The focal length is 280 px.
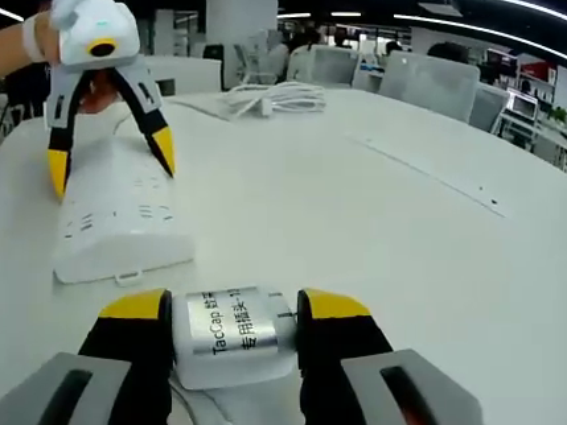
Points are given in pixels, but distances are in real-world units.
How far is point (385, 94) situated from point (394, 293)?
1186 millimetres

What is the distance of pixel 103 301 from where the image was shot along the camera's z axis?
12.9 centimetres

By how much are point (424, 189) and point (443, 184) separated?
0.045 meters

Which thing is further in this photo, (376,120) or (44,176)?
(376,120)

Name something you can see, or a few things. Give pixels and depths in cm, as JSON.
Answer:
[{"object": "desk", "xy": [407, 242], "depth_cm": 20.9}, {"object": "charger", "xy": [233, 335], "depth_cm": 9.1}]

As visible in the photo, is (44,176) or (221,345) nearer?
(221,345)

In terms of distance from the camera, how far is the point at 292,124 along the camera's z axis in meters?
0.470

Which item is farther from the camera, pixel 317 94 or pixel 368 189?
pixel 317 94

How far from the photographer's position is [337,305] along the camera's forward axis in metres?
0.098

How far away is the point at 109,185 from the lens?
0.587 ft

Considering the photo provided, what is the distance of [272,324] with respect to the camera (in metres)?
0.098

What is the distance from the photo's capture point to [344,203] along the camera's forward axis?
0.251m

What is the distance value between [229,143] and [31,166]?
278mm

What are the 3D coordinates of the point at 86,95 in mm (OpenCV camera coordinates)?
(-203, -119, 219)

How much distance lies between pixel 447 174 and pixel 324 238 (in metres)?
0.247

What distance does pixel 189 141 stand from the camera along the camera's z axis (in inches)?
14.08

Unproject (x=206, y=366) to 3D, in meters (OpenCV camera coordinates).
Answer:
(-0.025, 0.056, 0.087)

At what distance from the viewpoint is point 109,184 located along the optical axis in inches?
7.09
